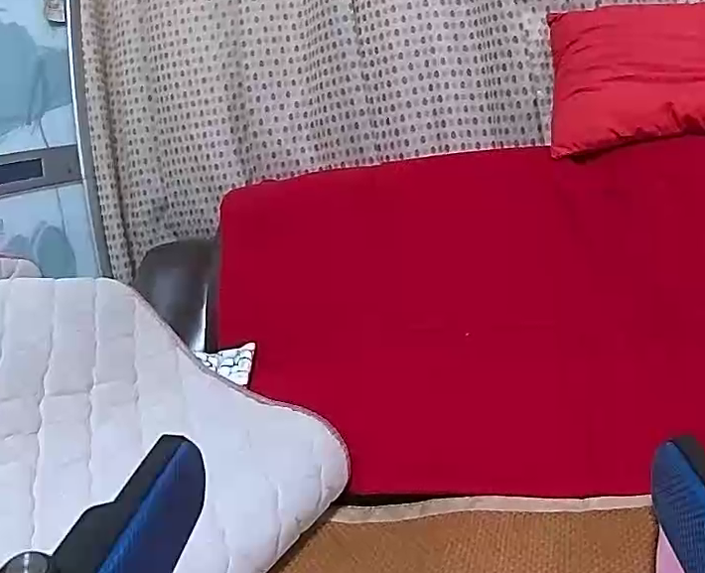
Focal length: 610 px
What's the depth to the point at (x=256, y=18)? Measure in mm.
The point at (x=256, y=18) sits about 1242 mm away.

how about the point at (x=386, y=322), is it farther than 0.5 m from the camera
yes

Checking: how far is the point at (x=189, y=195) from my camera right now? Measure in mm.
Somewhere near 1411 mm.

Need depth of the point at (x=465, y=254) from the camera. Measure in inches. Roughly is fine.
The camera is 38 in from the point at (x=465, y=254).

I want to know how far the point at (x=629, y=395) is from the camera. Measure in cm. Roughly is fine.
The depth is 79 cm.

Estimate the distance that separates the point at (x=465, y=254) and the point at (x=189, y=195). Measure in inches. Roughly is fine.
I get 29 in.

